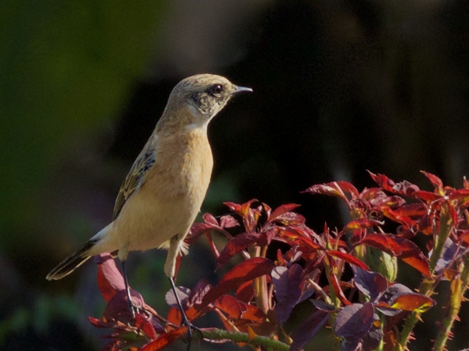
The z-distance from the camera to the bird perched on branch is 0.37 m.
